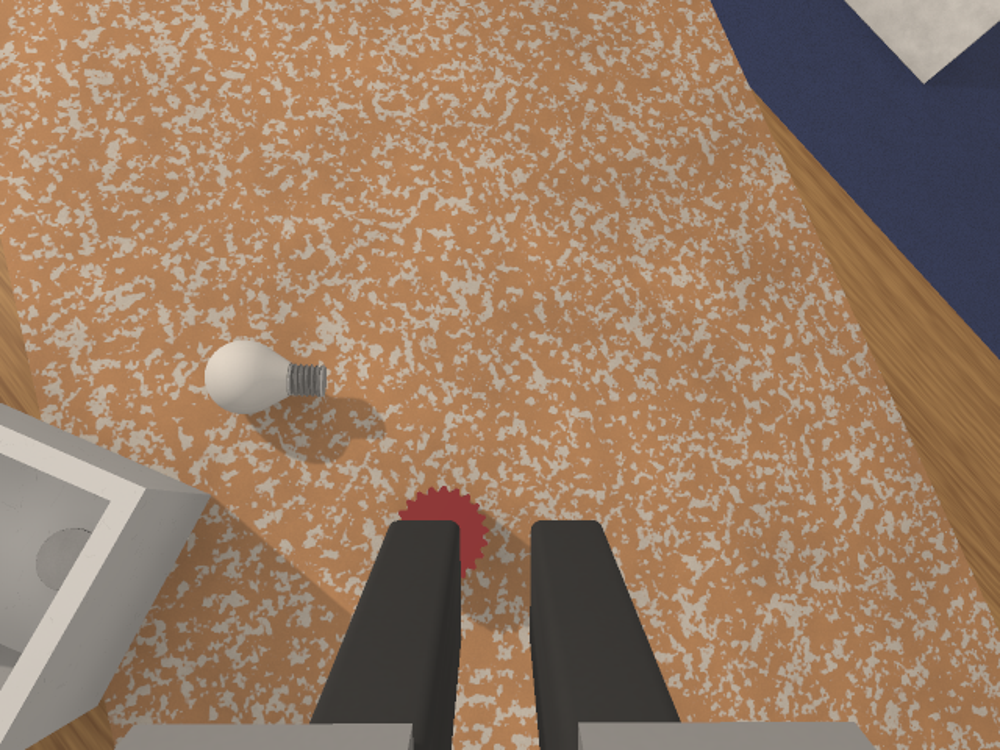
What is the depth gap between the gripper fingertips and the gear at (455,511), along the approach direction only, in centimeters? About 15.2cm along the axis.
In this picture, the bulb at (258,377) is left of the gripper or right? The bulb at (258,377)? left.
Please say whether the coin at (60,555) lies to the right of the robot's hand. No.
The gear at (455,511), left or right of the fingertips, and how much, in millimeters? Something like 16mm to the left.
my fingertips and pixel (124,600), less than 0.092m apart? No.
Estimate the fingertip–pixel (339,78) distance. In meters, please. Around 0.294m to pixel (339,78).
